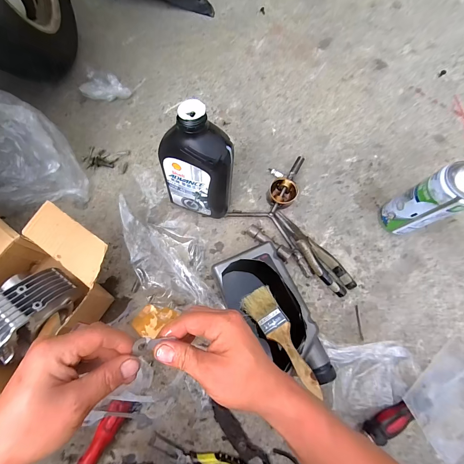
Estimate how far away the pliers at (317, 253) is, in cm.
50.7
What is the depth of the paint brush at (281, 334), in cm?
43.0
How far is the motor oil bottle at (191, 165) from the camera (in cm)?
45.6
